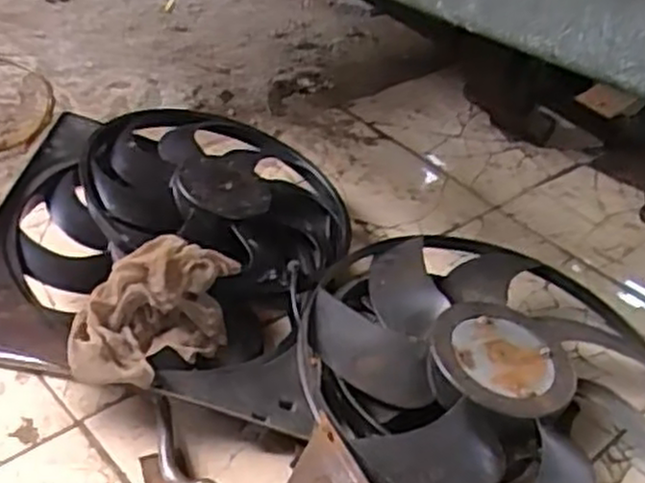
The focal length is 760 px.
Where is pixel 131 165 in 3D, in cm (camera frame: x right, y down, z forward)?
(-24.9, -9.9, 98.8)

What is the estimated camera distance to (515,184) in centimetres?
130.2

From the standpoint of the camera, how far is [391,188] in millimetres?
1245

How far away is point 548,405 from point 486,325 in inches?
4.78

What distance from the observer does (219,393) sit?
0.825m

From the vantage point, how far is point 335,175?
4.131 ft

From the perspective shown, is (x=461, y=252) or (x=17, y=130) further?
(x=17, y=130)

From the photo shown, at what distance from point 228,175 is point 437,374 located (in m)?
0.386

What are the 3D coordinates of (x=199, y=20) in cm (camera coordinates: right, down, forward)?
(-25.7, -46.0, 159.3)

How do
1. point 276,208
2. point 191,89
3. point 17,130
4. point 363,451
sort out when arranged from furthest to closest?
point 191,89 > point 17,130 > point 276,208 > point 363,451

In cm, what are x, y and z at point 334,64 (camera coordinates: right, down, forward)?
(2.4, -34.8, 150.9)

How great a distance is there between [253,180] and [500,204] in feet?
1.447

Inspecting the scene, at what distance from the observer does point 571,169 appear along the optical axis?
1356mm

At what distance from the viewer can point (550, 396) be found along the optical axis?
2.708 ft

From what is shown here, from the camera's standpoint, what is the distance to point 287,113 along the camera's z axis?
1.391 meters

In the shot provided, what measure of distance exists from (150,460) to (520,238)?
2.198 feet

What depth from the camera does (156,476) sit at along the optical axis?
784 millimetres

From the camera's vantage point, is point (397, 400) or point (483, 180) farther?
point (483, 180)

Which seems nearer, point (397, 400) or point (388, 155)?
point (397, 400)

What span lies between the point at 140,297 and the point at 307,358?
199 millimetres

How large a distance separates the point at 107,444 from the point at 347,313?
30.5cm

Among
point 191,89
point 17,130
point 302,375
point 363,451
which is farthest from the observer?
point 191,89

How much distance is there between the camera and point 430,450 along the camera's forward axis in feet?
2.487
